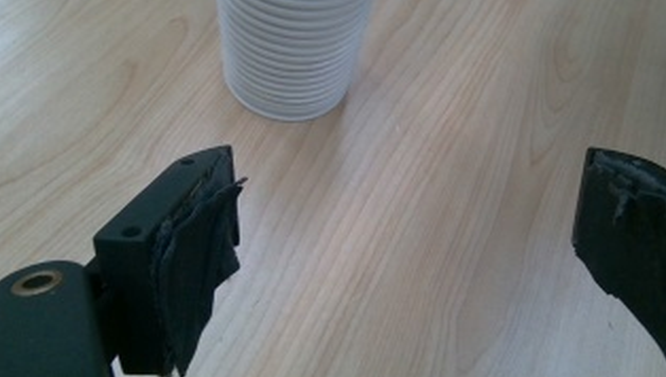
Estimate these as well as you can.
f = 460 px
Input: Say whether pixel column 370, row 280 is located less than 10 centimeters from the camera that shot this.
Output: no
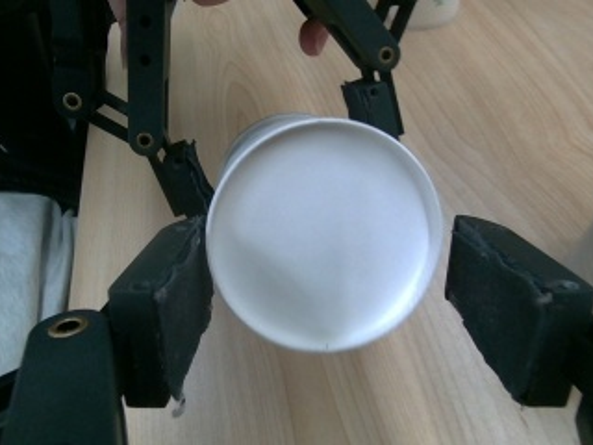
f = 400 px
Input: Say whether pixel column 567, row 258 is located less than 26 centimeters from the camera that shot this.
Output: yes
